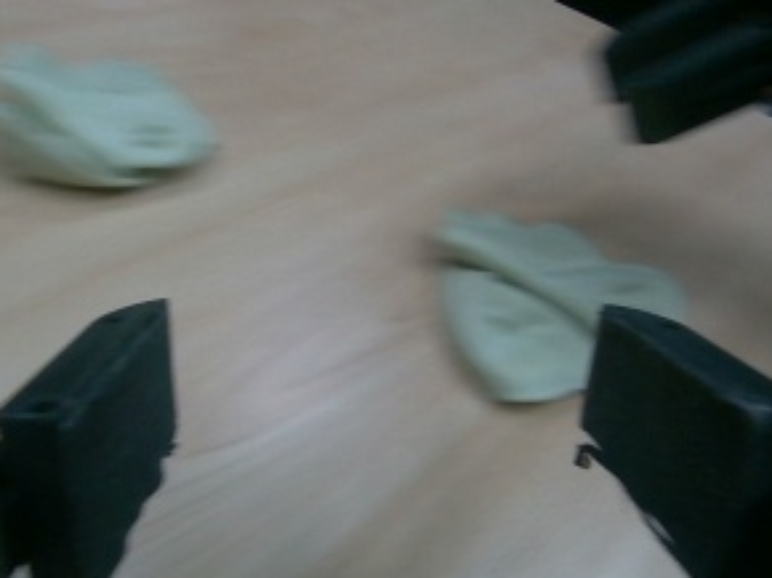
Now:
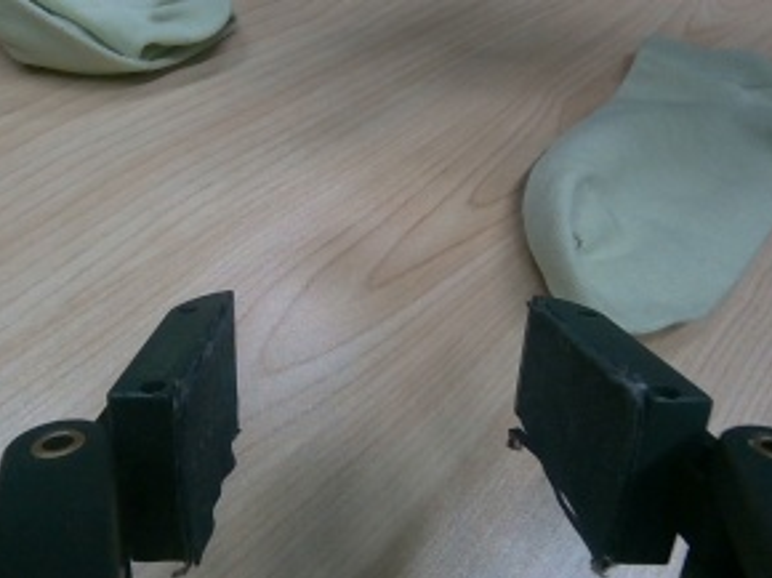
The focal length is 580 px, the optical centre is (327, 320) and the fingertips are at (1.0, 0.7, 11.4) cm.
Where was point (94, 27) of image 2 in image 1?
[84, 150]
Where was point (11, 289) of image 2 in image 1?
out of view
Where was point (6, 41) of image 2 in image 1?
[6, 153]
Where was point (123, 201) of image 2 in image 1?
[91, 296]
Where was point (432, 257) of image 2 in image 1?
[365, 355]
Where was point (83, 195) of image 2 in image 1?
[56, 290]
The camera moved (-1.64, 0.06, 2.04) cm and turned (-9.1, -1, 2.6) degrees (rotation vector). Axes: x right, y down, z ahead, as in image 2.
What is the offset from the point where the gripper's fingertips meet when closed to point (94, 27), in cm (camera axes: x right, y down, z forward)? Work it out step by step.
Match in image 1: (84, 150)
Lens distortion: small
With the camera's turn undone = (84, 150) rotated by (9.1, 1, -2.6) degrees = (72, 58)
Shift in y = 58 − 27 = 31 px
Pixels from centre = 58 − 320 = -262 px
Depth = (focal length × move down − pixels from centre × move ahead) ÷ shift = (580 × 0.06 − (-262) × 2.04) ÷ 31 = (34.8 − (-534.48)) ÷ 31 = 569.28 ÷ 31 = 18.4 cm
Right of the camera ≈ -7.5 cm
Down from the camera ≈ -9.4 cm
Offset = (right, down, depth) − fingertips = (-7.5, -9.4, 18.4) − (1.0, 0.7, 11.4) = (-8.5, -10.1, 7.0) cm
Between the fingers? no
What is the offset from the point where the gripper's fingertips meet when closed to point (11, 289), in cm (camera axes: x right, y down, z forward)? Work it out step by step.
Match in image 1: out of view, so can't triangulate
Estimated depth ≈ 14.2 cm
Right of the camera = (x − centre x) × depth ÷ focal length = (11 − 327) × 14.2 ÷ 580 = -7.7 cm
Down from the camera = (y − centre y) × depth ÷ focal length = (289 − 320) × 14.2 ÷ 580 = -0.8 cm
Offset = (right, down, depth) − fingertips = (-7.7, -0.8, 14.2) − (1.0, 0.7, 11.4) = (-8.7, -1.5, 2.8) cm
Between the fingers? no
